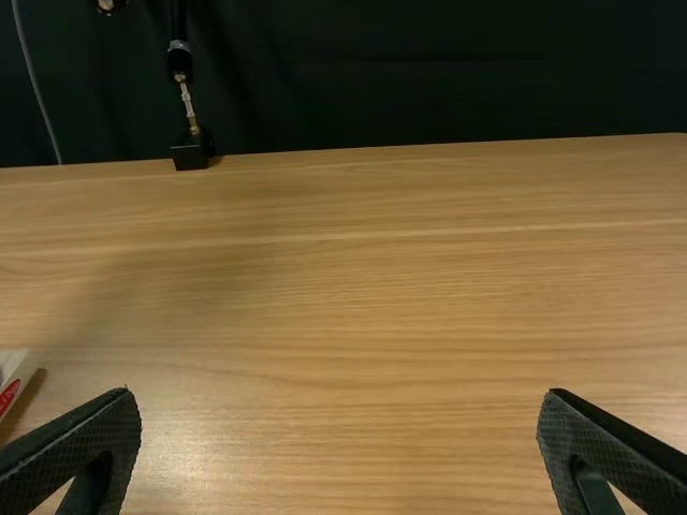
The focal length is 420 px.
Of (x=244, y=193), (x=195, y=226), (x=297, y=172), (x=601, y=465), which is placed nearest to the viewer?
(x=601, y=465)

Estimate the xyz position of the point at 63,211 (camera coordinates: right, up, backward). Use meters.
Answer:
(-0.332, 0.058, -0.502)

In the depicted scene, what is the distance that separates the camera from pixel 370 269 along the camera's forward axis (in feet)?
1.216

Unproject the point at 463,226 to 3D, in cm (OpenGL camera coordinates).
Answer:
(12.6, 3.2, -41.7)

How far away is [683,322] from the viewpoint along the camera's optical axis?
297 millimetres

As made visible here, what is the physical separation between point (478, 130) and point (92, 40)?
617mm

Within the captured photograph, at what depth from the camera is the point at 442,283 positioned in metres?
0.349

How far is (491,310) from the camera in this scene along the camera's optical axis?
320mm

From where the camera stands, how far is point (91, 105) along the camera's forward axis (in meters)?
0.692

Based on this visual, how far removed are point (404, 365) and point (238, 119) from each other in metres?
0.551

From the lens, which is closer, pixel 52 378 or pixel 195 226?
pixel 52 378

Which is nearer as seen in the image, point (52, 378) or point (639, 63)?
point (52, 378)

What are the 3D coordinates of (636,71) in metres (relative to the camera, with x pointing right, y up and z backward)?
(0.434, 0.273, -0.597)

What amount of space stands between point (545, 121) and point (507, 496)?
1.974 feet

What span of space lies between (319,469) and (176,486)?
79 mm

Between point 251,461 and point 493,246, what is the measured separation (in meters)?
0.278

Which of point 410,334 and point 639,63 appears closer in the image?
point 410,334

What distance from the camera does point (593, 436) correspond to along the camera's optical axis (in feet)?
0.242

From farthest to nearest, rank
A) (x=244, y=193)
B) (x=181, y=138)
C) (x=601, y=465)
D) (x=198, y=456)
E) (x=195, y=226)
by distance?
(x=181, y=138) > (x=244, y=193) > (x=195, y=226) > (x=198, y=456) > (x=601, y=465)

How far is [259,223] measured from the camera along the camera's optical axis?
0.449 metres

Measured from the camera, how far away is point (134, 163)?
61.3cm

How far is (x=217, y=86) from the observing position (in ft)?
2.184

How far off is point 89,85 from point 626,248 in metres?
0.780
